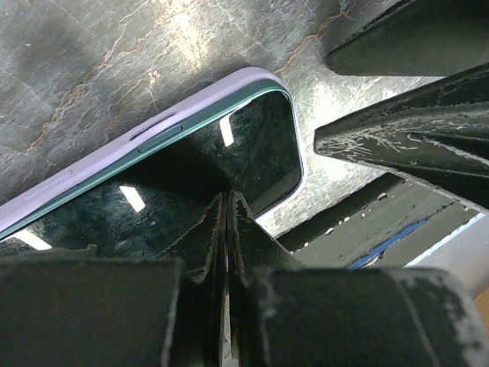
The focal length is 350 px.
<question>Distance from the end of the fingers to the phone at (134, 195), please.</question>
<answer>4.0 centimetres</answer>
